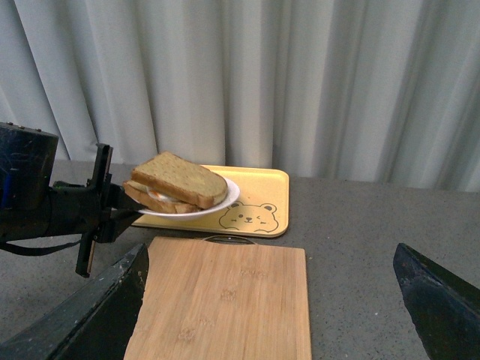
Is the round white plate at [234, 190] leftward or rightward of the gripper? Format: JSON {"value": "left"}
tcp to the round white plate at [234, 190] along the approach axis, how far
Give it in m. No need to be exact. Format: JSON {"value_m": 0.39}
